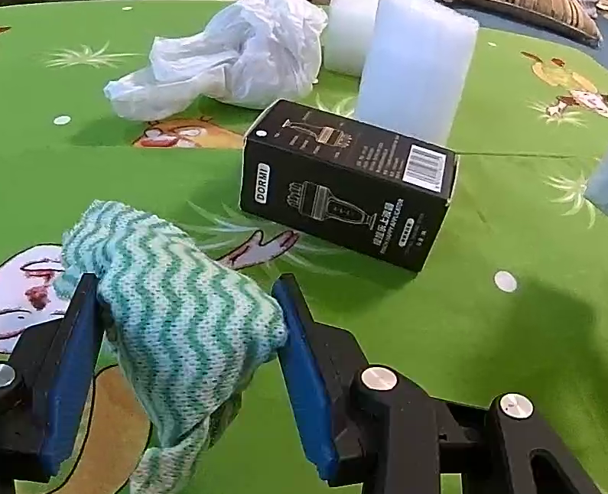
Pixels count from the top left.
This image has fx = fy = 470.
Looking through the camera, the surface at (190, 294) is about 4.2 in away.
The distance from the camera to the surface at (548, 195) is 10.1 in.
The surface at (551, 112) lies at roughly 13.9 in from the camera.
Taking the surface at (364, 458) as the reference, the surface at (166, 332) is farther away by 1.0 in.
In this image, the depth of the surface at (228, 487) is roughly 4.8 in.
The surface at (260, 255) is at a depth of 7.5 in.
